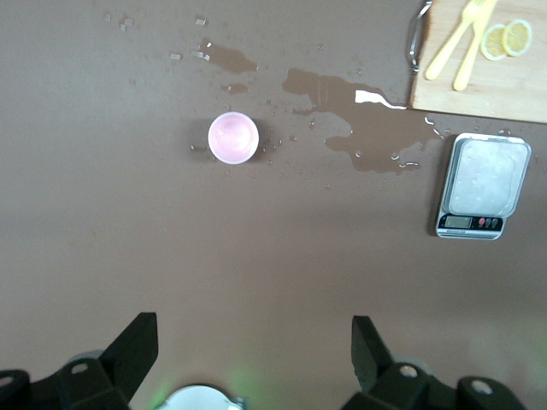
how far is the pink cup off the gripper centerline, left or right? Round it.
Around 6 cm to the left.
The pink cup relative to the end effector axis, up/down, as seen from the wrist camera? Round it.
Target offset 15 cm up.
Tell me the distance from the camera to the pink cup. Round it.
51 cm.
